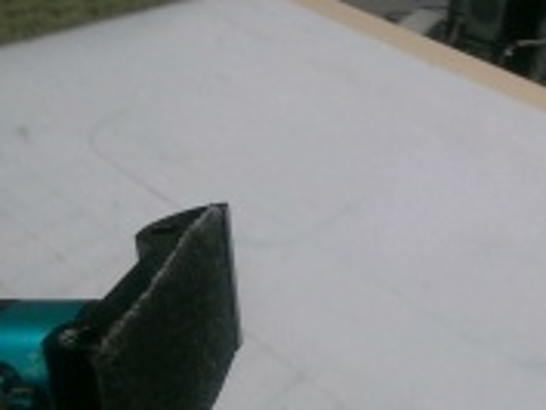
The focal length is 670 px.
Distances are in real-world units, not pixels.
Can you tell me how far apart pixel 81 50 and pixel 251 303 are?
253 mm

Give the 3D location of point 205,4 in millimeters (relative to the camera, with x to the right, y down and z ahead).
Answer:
(-48, -152, 530)

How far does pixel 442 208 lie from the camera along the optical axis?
1.088ft

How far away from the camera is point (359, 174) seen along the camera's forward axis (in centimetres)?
35.4

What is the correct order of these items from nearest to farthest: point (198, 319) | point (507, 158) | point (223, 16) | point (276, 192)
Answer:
point (198, 319)
point (276, 192)
point (507, 158)
point (223, 16)

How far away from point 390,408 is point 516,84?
33.2cm

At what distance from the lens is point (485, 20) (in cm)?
163.8

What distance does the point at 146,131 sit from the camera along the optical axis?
0.39 m

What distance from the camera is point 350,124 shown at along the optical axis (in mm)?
394

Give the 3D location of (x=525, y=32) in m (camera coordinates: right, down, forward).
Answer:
(0.671, -0.463, 1.700)

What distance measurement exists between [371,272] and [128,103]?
0.19 meters

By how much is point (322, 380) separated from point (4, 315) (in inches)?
7.02

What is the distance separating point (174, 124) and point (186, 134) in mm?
12

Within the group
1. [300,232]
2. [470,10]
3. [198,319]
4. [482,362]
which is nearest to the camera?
[198,319]

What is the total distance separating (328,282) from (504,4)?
1504 millimetres

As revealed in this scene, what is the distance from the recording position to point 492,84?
0.48m

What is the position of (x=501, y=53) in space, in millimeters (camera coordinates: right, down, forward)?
(590, -394, 1665)

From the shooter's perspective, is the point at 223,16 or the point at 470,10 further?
the point at 470,10

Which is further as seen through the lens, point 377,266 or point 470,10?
point 470,10

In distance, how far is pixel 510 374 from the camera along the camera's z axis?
9.72 inches

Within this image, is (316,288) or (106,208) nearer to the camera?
(316,288)

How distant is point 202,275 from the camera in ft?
0.30

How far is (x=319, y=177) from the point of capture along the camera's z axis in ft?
1.15
